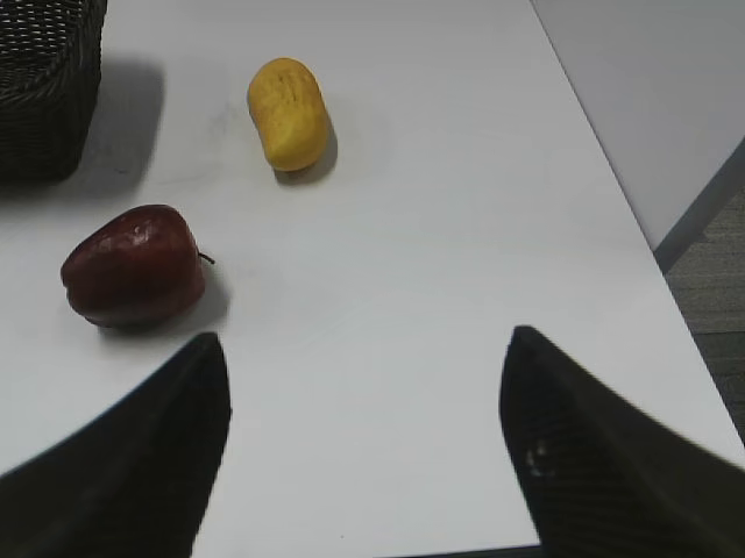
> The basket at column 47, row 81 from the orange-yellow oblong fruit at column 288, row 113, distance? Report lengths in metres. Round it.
0.16 m
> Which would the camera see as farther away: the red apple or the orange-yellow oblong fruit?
the orange-yellow oblong fruit
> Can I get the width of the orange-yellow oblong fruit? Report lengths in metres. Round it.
0.06 m
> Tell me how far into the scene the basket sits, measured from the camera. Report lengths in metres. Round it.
0.37 m
